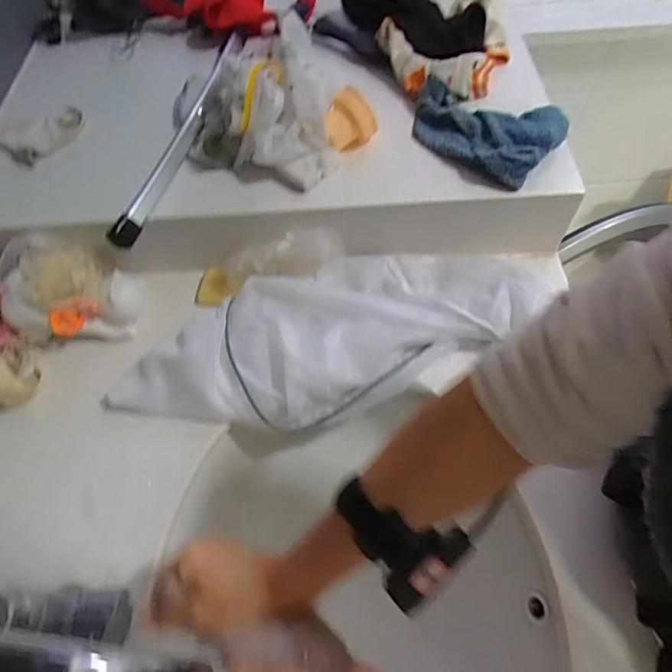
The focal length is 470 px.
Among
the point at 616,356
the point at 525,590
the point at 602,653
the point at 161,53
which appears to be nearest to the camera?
the point at 616,356

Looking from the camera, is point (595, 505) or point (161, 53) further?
point (161, 53)

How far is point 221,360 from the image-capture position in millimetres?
485

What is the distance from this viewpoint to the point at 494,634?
44.6 cm

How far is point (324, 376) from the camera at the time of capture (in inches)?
19.14

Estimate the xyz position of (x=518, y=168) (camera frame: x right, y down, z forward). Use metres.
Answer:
(0.191, -0.176, 0.493)

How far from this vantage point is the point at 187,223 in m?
0.514

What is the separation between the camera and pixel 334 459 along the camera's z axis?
606 mm

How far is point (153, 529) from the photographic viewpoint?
1.492ft

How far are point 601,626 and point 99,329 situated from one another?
22.41 inches

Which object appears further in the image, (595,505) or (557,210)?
(557,210)

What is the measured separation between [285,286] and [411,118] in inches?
10.32

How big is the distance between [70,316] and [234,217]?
0.209m

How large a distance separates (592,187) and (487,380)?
4.452 ft

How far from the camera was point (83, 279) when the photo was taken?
51.4 centimetres

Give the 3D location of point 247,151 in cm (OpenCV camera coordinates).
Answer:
(-9.7, -20.2, 51.7)

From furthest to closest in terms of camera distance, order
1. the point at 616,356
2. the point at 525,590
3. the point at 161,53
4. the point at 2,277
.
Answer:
1. the point at 161,53
2. the point at 2,277
3. the point at 525,590
4. the point at 616,356

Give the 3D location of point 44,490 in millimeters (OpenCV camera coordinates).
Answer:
(-276, 147, 448)

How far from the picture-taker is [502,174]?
1.639 ft

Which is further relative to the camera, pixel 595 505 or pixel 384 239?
pixel 384 239

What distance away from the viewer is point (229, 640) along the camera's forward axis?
31.9cm

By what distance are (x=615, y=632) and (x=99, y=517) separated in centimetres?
46.8
